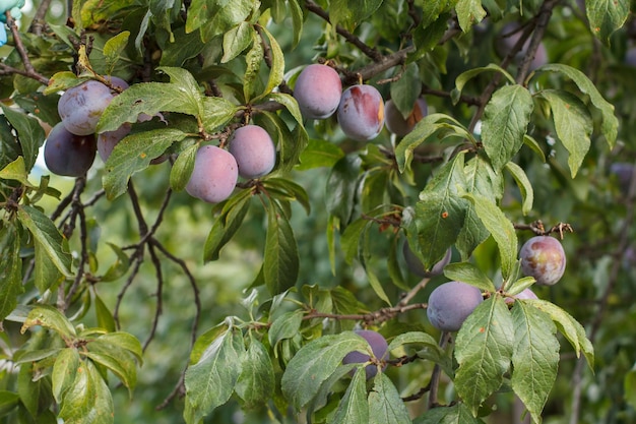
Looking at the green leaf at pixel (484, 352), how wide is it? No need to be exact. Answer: Approximately 0.04 metres.
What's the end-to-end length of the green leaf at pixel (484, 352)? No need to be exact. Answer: Approximately 0.08 metres.
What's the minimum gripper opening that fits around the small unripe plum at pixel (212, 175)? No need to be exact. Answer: Approximately 0.04 metres.
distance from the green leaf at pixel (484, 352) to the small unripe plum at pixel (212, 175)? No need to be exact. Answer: Approximately 0.23 metres.
